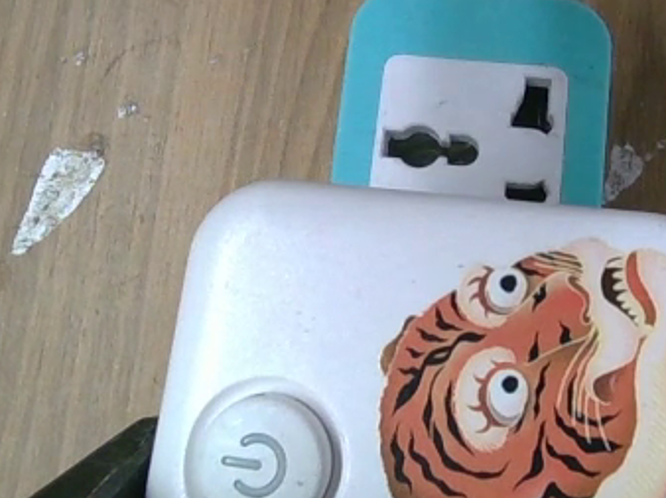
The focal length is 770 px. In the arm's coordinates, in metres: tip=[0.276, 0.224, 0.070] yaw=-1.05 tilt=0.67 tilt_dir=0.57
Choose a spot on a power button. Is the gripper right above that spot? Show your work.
Power button: at (259, 453)
Spot straight below the gripper: (434, 456)
Error right in the picture: about -0.015 m
Error up in the picture: about 0.003 m
Picture right, in the arm's axes = (cos(yaw), sin(yaw)) = (cos(-1.05), sin(-1.05)) = (0.498, -0.867)
Picture up, in the arm's axes = (-sin(yaw), cos(yaw)) = (0.867, 0.498)
Move = error right * picture right + error up * picture up = -0.015 * (0.498, -0.867) + 0.003 * (0.867, 0.498) = (-0.005, 0.014) m
Goal = tip + move = (0.276, 0.224) + (-0.005, 0.014) = (0.271, 0.238) m
Length of the move = sqrt((-0.005)^2 + 0.014^2) = 0.015 m
Lined up (within 0.02 m)? 0.015 < 0.02, so yes
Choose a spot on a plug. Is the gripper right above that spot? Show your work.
Plug: at (477, 91)
Spot straight below the gripper: (434, 456)
Error right in the picture: about 0.007 m
Error up in the picture: about 0.058 m
Picture right, in the arm's axes = (cos(yaw), sin(yaw)) = (cos(-1.05), sin(-1.05)) = (0.498, -0.867)
Picture up, in the arm's axes = (-sin(yaw), cos(yaw)) = (0.867, 0.498)
Move = error right * picture right + error up * picture up = 0.007 * (0.498, -0.867) + 0.058 * (0.867, 0.498) = (0.054, 0.023) m
Goal = tip + move = (0.276, 0.224) + (0.054, 0.023) = (0.330, 0.247) m
Length of the move = sqrt(0.054^2 + 0.023^2) = 0.059 m
Lined up (within 0.02 m)? 0.059 >= 0.02, so no
